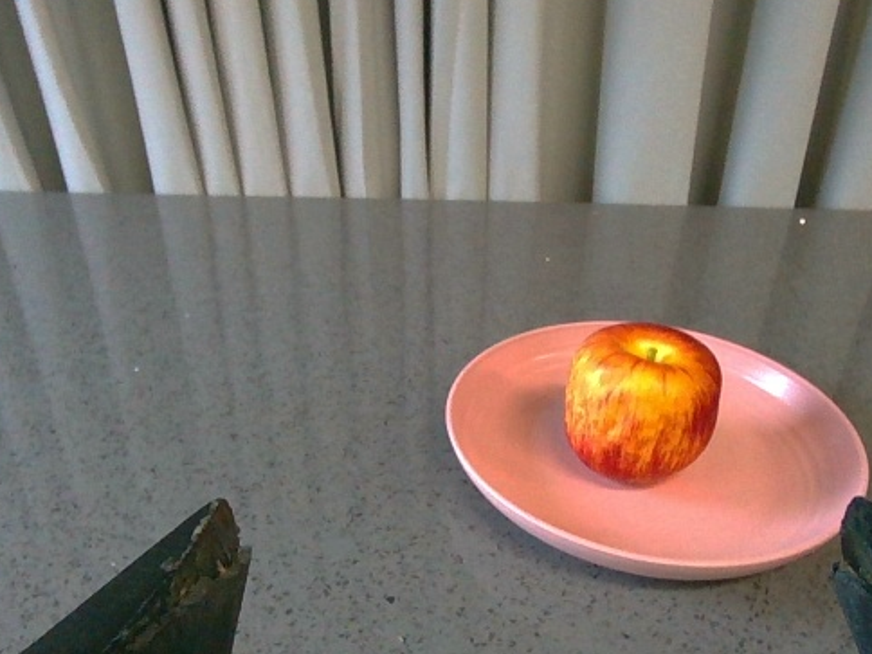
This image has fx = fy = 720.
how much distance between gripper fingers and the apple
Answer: 21.0 cm
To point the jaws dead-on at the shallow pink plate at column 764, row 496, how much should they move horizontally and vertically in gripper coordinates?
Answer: 13.1 cm to the right, 15.1 cm down
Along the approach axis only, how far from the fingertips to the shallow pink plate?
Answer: 17.7 cm
